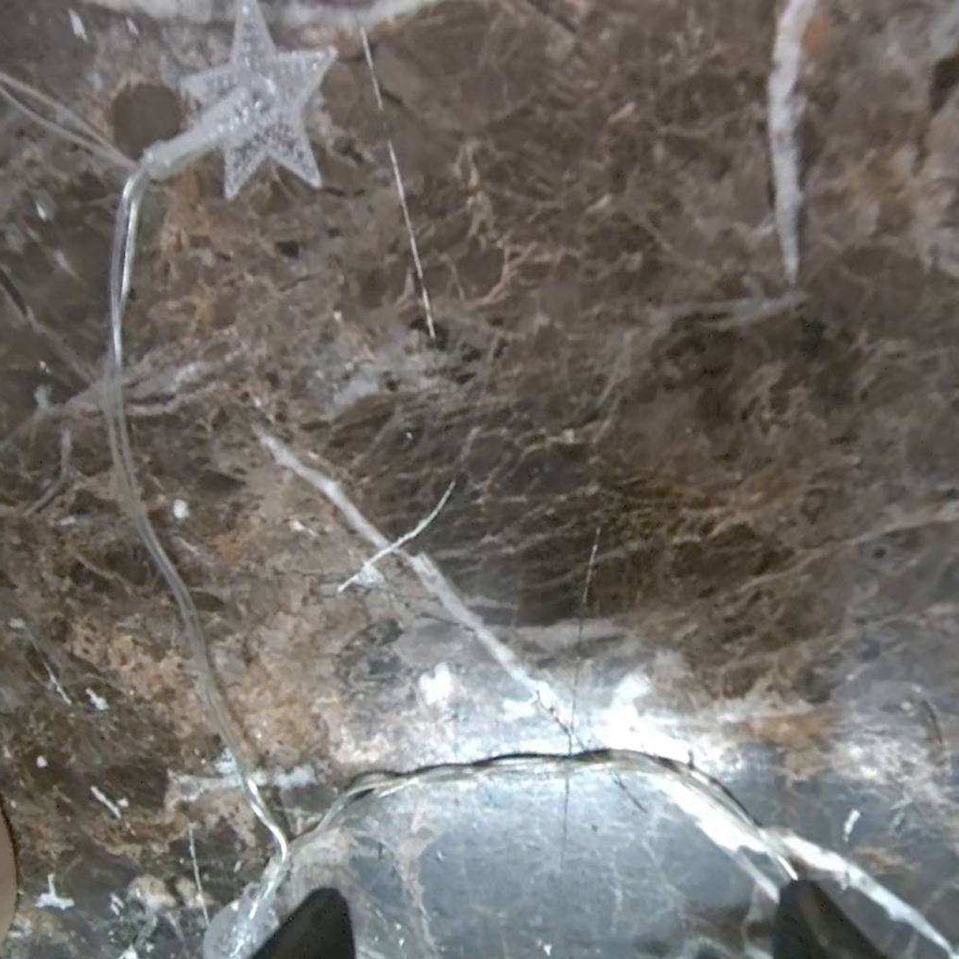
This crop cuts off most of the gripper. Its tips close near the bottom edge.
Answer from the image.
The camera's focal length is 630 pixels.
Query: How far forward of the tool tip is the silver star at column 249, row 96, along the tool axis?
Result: Approximately 0.077 m.
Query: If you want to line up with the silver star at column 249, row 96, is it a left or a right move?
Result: Left.
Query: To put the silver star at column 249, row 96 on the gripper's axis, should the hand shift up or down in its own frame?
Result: Up.
